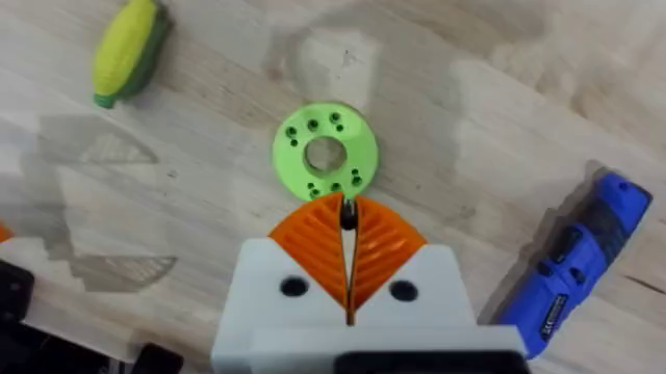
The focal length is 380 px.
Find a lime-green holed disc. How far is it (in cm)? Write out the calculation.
Position in the image: (323, 119)
Opposite edges: (273, 151), (377, 151)
Size in pixels = 377 - 273 = 104 px
Real size ≈ 8.8 cm
Depth = focal length × real size / size in pixels = 380 × 8.8 / 104 = 32.2 cm
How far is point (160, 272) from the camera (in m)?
0.390
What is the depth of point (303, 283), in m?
0.140
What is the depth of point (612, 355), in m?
0.416
